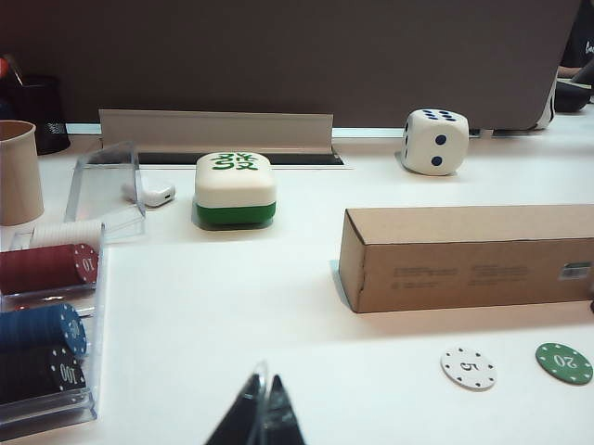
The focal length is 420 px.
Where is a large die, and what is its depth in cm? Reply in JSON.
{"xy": [436, 133], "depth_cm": 60.6}
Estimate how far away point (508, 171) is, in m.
0.671
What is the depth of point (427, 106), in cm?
76.0
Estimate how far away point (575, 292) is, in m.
0.379
